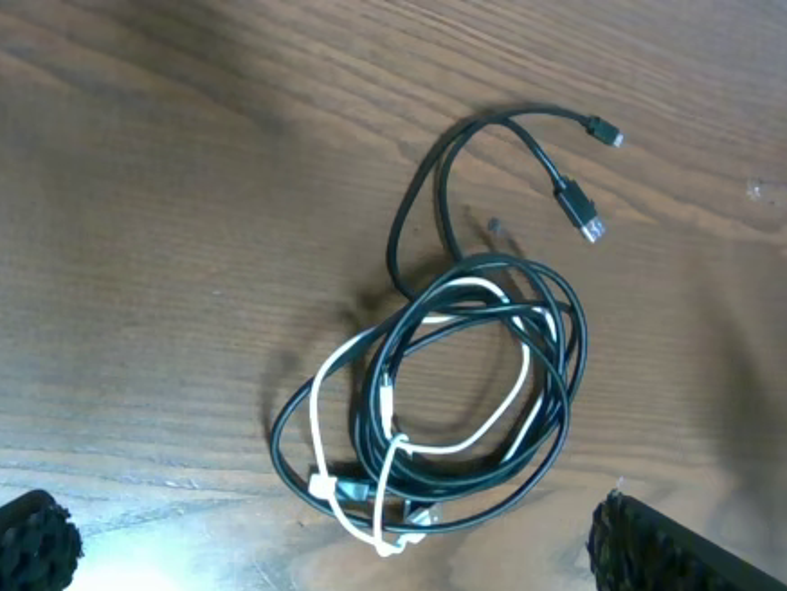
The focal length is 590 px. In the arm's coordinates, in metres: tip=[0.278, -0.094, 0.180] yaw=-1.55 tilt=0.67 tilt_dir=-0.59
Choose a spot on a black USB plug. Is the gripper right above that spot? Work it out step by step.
Black USB plug: at (577, 206)
Going straight down, the gripper lands at: (156, 425)
Gap right in the picture ≈ 0.247 m
Gap up in the picture ≈ 0.131 m
Picture right, in the arm's axes = (cos(yaw), sin(yaw)) = (cos(-1.55), sin(-1.55)) = (0.021, -1.000)
Picture up, in the arm's axes = (-sin(yaw), cos(yaw)) = (1.000, 0.021)
Move = gap right · picture right + gap up · picture up = 0.247 · (0.021, -1.000) + 0.131 · (1.000, 0.021) = (0.136, -0.244) m
Goal = tip + move = (0.278, -0.094) + (0.136, -0.244) = (0.414, -0.338) m
Distance to move = √(0.136² + (-0.244)²) = 0.279 m
Lined up (within 0.02 m)? 0.279 ≥ 0.02, so no
